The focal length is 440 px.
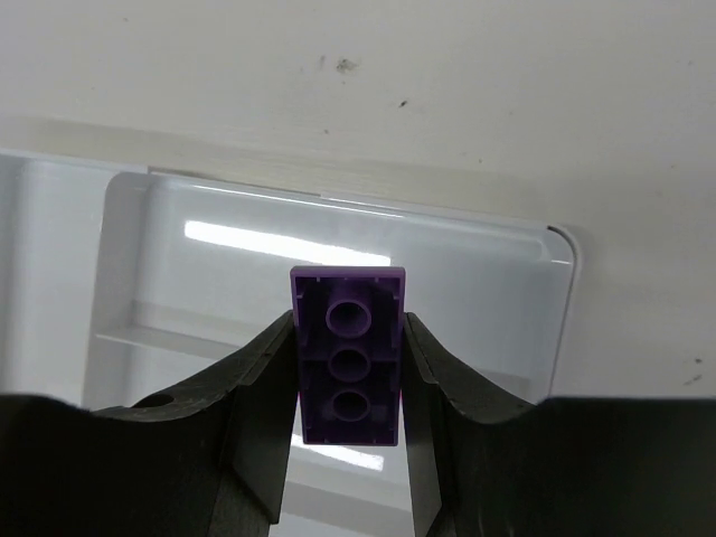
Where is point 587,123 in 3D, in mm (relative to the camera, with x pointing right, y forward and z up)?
(125, 247, 80)

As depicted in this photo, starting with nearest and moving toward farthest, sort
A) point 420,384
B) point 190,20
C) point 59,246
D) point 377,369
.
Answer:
point 420,384 → point 377,369 → point 190,20 → point 59,246

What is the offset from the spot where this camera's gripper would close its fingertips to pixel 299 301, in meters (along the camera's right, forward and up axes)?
(-0.014, -0.024, 0.009)

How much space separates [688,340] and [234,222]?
10.91 inches

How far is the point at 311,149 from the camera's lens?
272mm

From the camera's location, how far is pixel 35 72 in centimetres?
30.0

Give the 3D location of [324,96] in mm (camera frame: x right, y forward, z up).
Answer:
(-26, 269, 104)

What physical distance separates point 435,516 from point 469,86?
0.239 m

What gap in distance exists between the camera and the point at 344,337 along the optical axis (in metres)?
0.129

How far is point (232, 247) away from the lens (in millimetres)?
280

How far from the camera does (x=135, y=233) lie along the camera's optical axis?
284 millimetres

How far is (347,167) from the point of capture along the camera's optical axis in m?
0.269

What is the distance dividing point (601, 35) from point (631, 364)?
187 mm

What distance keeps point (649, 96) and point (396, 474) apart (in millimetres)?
265

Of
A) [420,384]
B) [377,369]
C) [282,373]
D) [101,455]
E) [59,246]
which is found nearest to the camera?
[101,455]

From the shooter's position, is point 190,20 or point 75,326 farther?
point 75,326

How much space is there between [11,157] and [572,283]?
0.363 metres

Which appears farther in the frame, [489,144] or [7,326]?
[7,326]

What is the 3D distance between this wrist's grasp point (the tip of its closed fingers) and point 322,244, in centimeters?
12.8

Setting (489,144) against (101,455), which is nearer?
(101,455)

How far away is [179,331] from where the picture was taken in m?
0.288

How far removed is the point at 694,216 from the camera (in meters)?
0.241

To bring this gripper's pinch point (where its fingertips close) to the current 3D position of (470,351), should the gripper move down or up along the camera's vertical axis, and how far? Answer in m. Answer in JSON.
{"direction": "down", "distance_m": 0.032}

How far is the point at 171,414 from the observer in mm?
63

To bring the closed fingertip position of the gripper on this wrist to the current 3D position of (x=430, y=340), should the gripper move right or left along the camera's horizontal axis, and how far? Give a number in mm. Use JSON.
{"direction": "right", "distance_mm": 22}

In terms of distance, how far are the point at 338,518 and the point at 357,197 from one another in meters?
0.204

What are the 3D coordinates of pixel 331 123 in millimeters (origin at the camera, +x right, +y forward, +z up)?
(-22, 270, 87)
